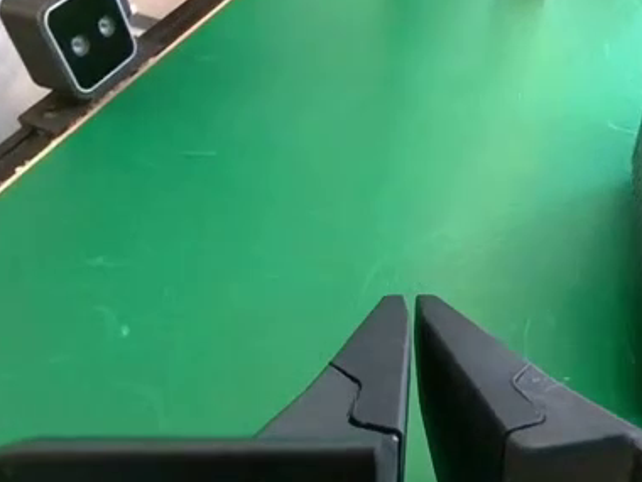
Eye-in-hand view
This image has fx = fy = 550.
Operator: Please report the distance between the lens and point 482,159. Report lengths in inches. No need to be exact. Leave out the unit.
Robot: 10
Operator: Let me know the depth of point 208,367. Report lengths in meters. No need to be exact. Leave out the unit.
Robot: 0.19
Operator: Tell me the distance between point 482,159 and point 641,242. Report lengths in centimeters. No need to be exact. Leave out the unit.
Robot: 8
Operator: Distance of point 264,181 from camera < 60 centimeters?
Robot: yes
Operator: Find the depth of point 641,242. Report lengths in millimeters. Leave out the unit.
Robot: 198
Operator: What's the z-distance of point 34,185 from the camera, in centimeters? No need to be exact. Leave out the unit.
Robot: 25
